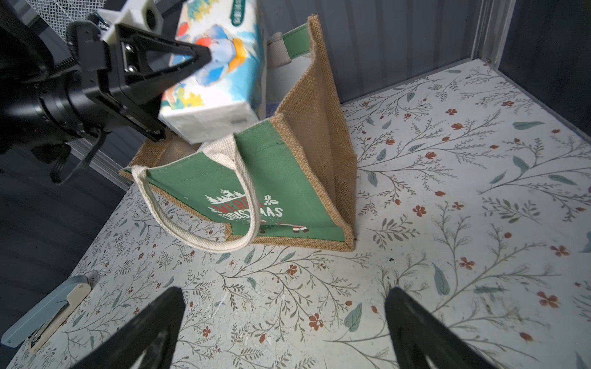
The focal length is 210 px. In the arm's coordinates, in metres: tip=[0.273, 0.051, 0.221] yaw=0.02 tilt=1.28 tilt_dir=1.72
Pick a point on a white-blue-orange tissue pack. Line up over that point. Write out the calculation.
White-blue-orange tissue pack: at (217, 99)
Where the gripper would land: (361, 362)
Error right in the image ≈ -0.049 m
Error up in the image ≈ 0.145 m
Image right, in the arm's axes = (cos(yaw), sin(yaw)) = (cos(0.02), sin(0.02)) = (1.000, 0.020)
Image up, in the arm's axes = (-sin(yaw), cos(yaw)) = (-0.020, 1.000)
Move = error right × image right + error up × image up = -0.049 × (1.000, 0.020) + 0.145 × (-0.020, 1.000) = (-0.052, 0.144) m
Goal = tip + move = (0.273, 0.051) + (-0.052, 0.144) = (0.221, 0.195) m
Length of the move = √((-0.052)² + 0.144²) = 0.153 m
Lined up already (within 0.02 m)? 0.153 ≥ 0.02, so no
